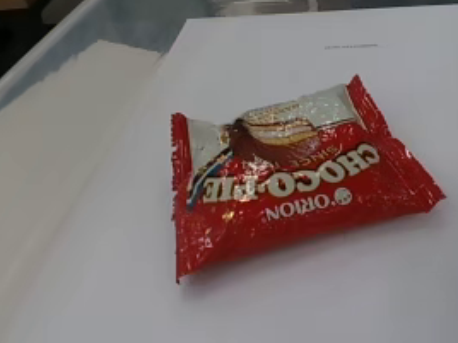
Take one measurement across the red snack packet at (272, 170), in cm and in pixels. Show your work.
Real size ≈ 10.7 cm
Opposite edges: (176, 196), (392, 138)
Size in the image = √((392 − 176)² + (196 − 138)²) = 224 px
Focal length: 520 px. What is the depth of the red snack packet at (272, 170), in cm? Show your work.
Depth = focal length × real size / size in the image = 520 × 10.7 / 224 = 24.8 cm
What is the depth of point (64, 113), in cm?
30.5
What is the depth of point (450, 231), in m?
0.225
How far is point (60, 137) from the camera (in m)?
0.299
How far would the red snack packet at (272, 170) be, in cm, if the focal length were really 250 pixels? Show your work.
Depth = focal length × real size / size in the image = 250 × 10.7 / 224 = 11.9 cm
